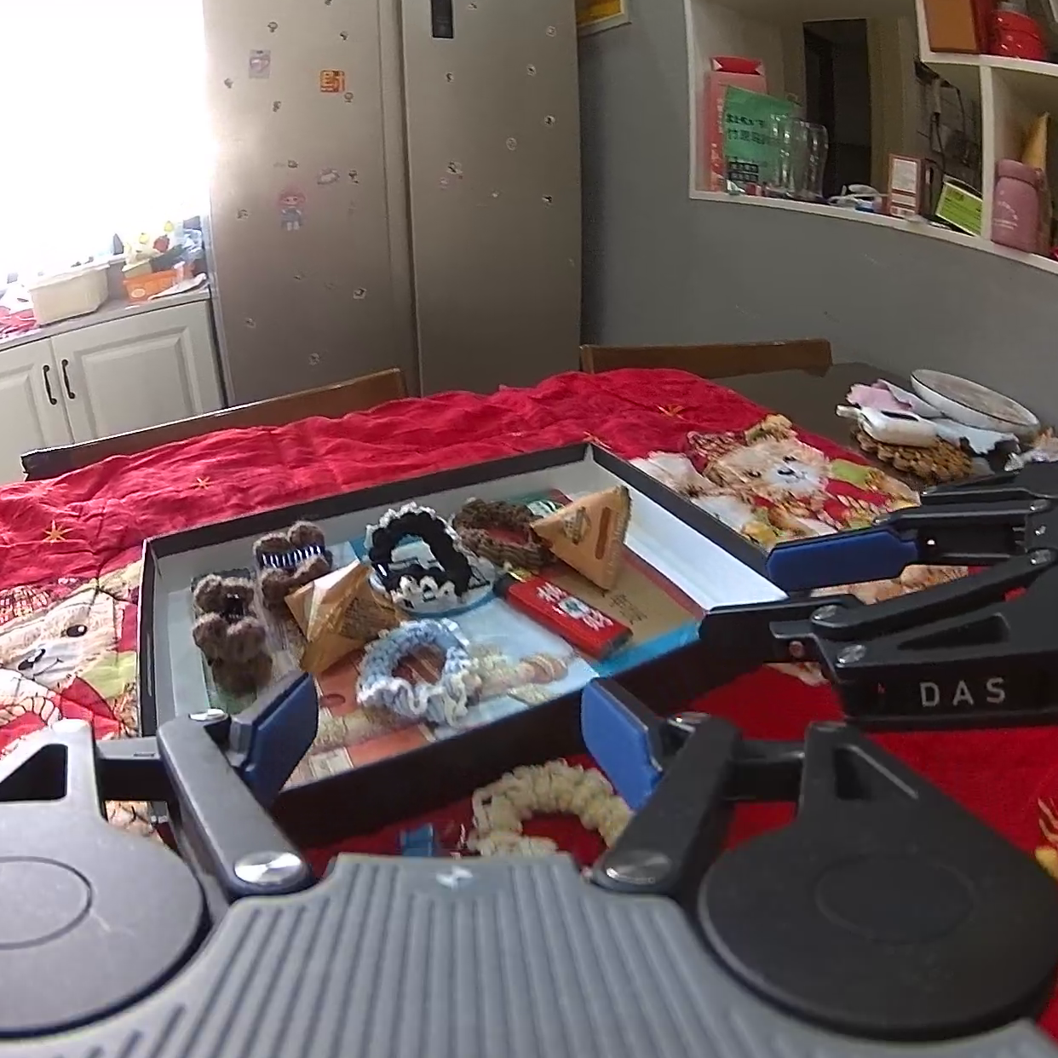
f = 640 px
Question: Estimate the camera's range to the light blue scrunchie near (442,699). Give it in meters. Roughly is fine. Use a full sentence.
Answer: The camera is separated from the light blue scrunchie near (442,699) by 0.27 meters.

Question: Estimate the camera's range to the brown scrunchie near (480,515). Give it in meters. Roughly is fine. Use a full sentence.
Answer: The camera is separated from the brown scrunchie near (480,515) by 0.41 meters.

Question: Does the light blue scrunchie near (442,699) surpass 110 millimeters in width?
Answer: no

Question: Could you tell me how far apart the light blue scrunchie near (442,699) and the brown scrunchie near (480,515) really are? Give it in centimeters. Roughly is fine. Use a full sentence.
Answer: The 3D distance between the light blue scrunchie near (442,699) and the brown scrunchie near (480,515) comes to 17 centimeters.

